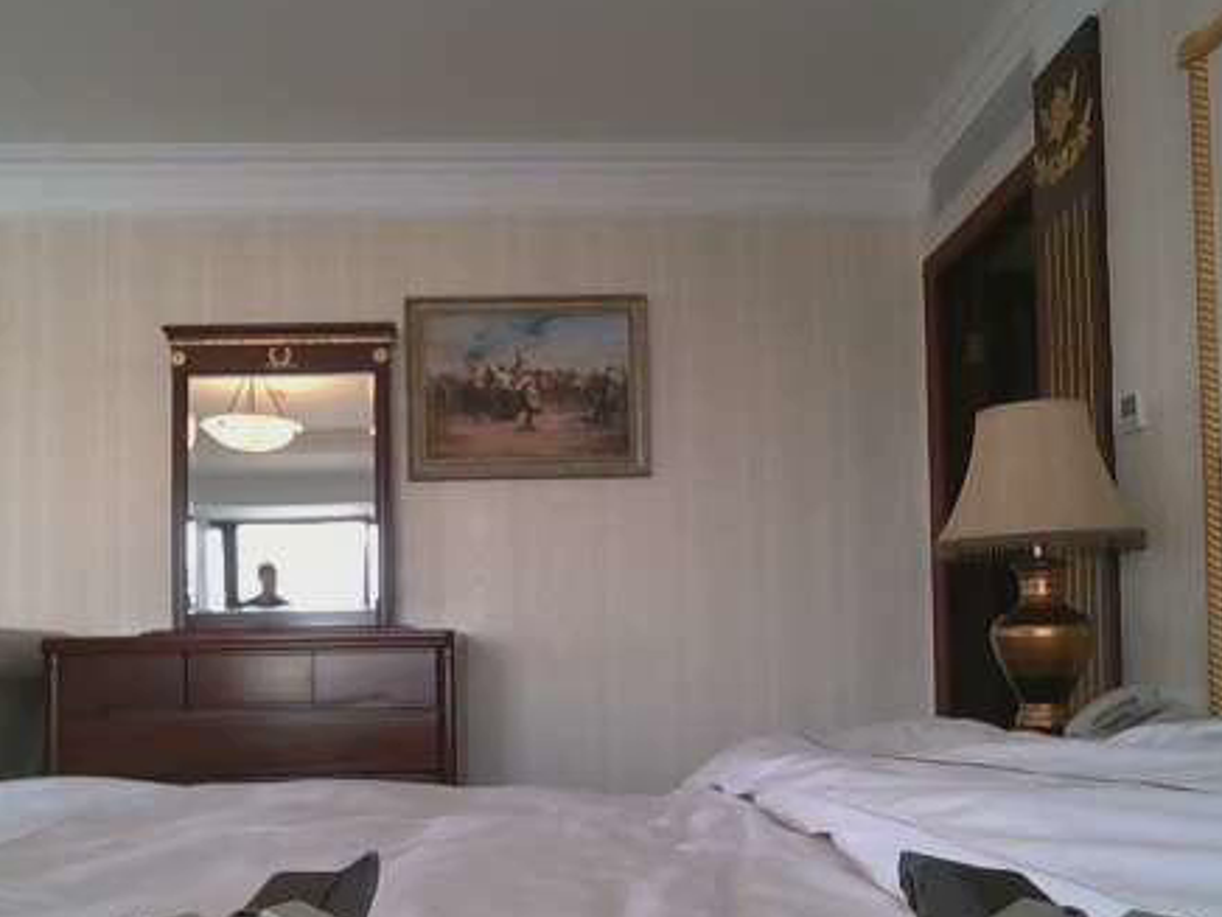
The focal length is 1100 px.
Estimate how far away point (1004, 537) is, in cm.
227.1
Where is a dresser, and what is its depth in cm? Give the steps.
Location: (301, 699)
Opposite edges: (49, 706), (455, 706)
Span in the image = 455 - 49 = 406 px
Actual span ≈ 111.6 cm
Distance = focal length * actual span / span in the image = 1100 * 111.6 / 406 = 302.4 cm
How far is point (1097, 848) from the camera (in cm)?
64.3
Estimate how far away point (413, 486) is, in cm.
354.4
